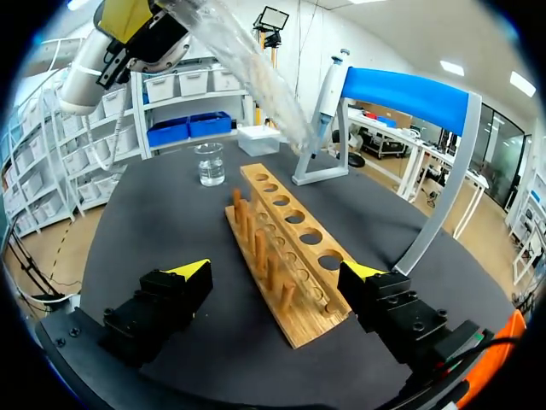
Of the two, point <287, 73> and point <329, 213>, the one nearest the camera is point <329, 213>.
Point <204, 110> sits 190.4 cm from the camera.
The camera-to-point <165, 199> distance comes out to 33.8 cm.
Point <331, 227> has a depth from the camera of 28.8 cm.
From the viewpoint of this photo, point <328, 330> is 15.0 cm away.
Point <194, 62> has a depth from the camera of 140.9 cm.
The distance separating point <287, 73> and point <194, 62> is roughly 123.9 cm.
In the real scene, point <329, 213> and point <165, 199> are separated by 34.1 cm, point to point.
